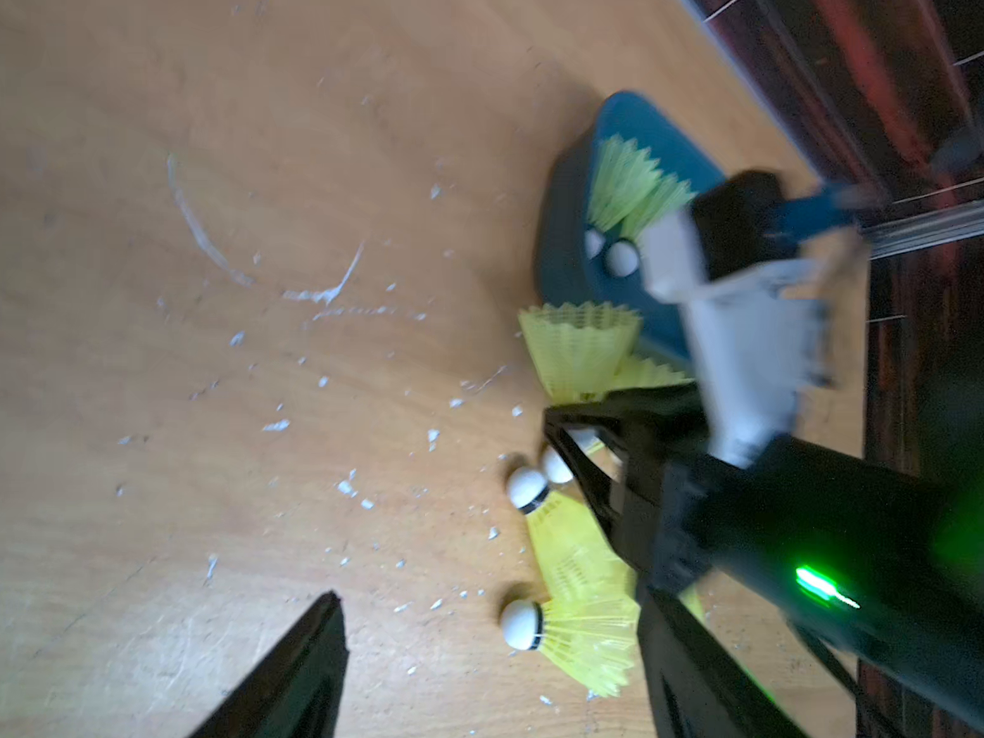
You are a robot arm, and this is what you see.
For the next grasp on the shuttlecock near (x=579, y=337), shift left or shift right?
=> right
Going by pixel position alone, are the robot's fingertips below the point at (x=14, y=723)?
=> no
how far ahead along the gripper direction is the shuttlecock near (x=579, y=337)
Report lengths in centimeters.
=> about 13.9 cm
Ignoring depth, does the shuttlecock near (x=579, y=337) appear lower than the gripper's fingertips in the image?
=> no
